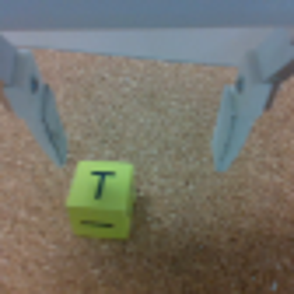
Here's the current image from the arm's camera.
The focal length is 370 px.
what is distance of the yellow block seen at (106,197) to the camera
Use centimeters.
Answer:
About 21.4 cm
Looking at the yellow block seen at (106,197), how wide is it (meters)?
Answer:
About 0.036 m
